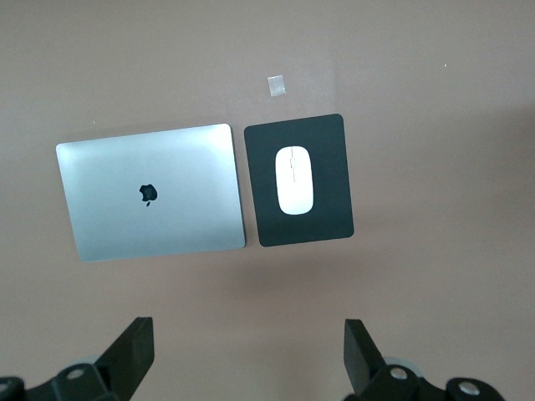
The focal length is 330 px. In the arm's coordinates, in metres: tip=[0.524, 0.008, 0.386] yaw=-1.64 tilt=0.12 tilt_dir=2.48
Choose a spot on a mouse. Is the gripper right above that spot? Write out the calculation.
Mouse: pixel (292, 159)
Spot straight below the gripper: (280, 196)
Gap right in the image ≈ 0.023 m
Gap up in the image ≈ 0.063 m
Image right, in the arm's axes = (cos(yaw), sin(yaw)) = (cos(-1.64), sin(-1.64)) = (-0.069, -0.998)
Image up, in the arm's axes = (-sin(yaw), cos(yaw)) = (0.998, -0.069)
Move = gap right * image right + gap up * image up = 0.023 * (-0.069, -0.998) + 0.063 * (0.998, -0.069) = (0.061, -0.027) m
Goal = tip + move = (0.524, 0.008) + (0.061, -0.027) = (0.585, -0.019) m
Distance to move = sqrt(0.061^2 + (-0.027)^2) = 0.067 m
Lined up (within 0.02 m)? 0.067 >= 0.02, so no
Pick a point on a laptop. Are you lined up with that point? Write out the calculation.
Laptop: pixel (151, 194)
Spot straight below the gripper: (280, 196)
Gap right in the image ≈ -0.219 m
Gap up in the image ≈ 0.009 m
Image right, in the arm's axes = (cos(yaw), sin(yaw)) = (cos(-1.64), sin(-1.64)) = (-0.069, -0.998)
Image up, in the arm's axes = (-sin(yaw), cos(yaw)) = (0.998, -0.069)
Move = gap right * image right + gap up * image up = -0.219 * (-0.069, -0.998) + 0.009 * (0.998, -0.069) = (0.024, 0.218) m
Goal = tip + move = (0.524, 0.008) + (0.024, 0.218) = (0.548, 0.226) m
Distance to move = sqrt(0.024^2 + 0.218^2) = 0.219 m
Lined up (within 0.02 m)? 0.219 >= 0.02, so no
